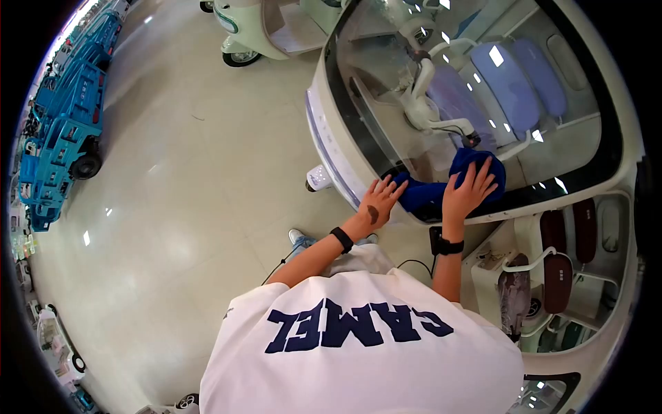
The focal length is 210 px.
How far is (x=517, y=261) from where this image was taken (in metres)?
1.019

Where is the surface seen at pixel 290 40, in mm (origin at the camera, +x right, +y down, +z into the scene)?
(-306, -1334, 1244)

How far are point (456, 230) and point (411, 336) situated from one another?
287 mm

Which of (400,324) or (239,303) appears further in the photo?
(239,303)

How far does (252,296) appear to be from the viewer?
38.1 cm

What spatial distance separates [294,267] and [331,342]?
25.7cm

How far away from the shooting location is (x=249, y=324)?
0.274m

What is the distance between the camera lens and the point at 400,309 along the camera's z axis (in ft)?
0.923

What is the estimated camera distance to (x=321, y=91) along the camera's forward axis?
2.194 ft

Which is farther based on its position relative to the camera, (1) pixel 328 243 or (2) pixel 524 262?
(2) pixel 524 262

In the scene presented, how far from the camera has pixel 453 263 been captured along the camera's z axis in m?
0.412

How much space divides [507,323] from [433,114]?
1.593 meters

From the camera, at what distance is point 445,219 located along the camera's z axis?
42.2 cm

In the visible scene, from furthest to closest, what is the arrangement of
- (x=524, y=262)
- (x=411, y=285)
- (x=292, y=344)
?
(x=524, y=262) > (x=411, y=285) > (x=292, y=344)

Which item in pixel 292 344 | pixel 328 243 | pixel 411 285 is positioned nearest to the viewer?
pixel 292 344

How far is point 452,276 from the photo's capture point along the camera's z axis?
413 mm

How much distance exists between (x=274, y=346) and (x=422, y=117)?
2.685ft

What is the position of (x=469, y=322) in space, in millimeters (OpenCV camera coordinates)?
(215, 173, 237)

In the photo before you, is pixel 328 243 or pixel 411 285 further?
pixel 328 243

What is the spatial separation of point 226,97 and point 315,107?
48.94 inches

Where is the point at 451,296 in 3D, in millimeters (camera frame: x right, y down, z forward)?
(294, 208, 419)

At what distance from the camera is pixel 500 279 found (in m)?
1.038

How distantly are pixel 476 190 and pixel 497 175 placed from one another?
5.9cm
